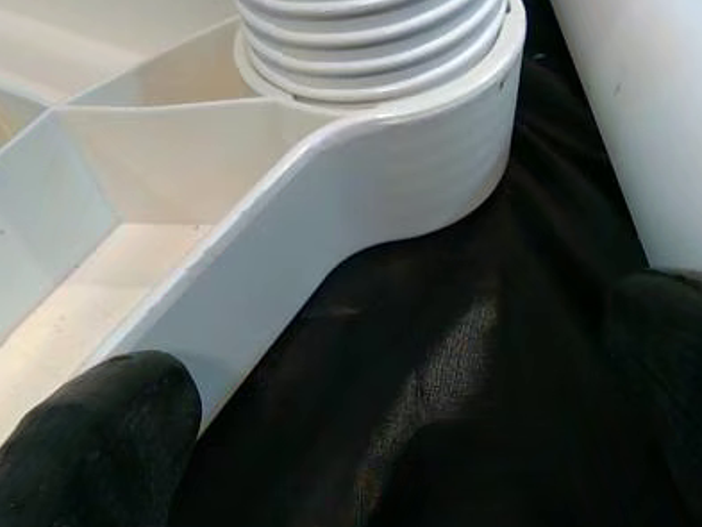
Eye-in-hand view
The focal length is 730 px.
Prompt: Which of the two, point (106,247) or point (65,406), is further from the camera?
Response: Point (106,247).

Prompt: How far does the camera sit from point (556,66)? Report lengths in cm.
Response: Roughly 18.8cm.

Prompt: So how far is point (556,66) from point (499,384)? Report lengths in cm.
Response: Roughly 9.8cm.

